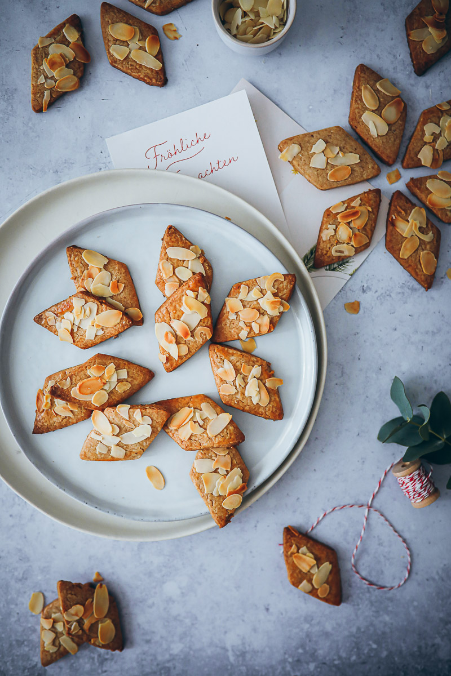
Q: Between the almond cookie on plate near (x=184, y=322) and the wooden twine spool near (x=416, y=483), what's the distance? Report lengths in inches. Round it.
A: 8
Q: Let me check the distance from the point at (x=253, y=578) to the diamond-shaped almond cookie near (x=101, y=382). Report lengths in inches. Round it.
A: 8
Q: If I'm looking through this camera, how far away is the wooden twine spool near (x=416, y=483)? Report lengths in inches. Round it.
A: 14
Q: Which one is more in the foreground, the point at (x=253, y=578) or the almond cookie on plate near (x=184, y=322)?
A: almond cookie on plate near (x=184, y=322)
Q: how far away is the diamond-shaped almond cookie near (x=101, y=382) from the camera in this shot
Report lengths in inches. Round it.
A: 13
